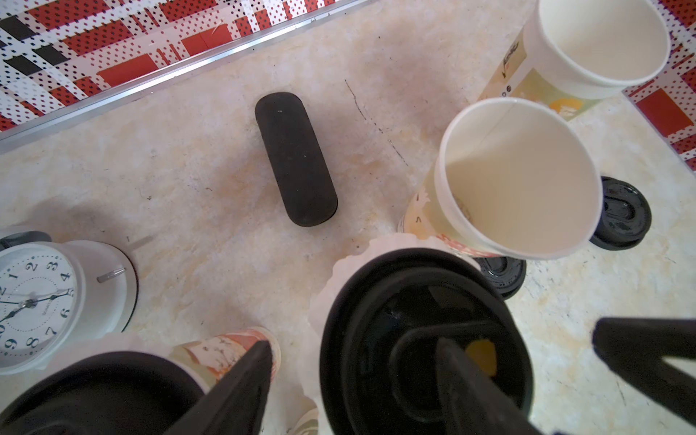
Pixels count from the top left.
Scanning the photo from top to bottom, which of the black lid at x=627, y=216 or the white alarm clock would you reach first?
The black lid
If the white alarm clock and the cup were packed in a box in reverse order from how the photo shows them, which side would the cup be on, right or left?
Left
If a function returns true when its first argument is farther from the camera, does `check(the black lid, the cup)` return true?
Yes
Suppose someone stood far beyond both objects, looking straight back toward the camera. Which would be farther from them, the cup or the black lid?
The cup
Rotate this image 180 degrees: would the white alarm clock then appear higher than the cup?
Yes
Would a leftward swipe starting at the cup, as seen by the camera, head toward the white alarm clock?
Yes
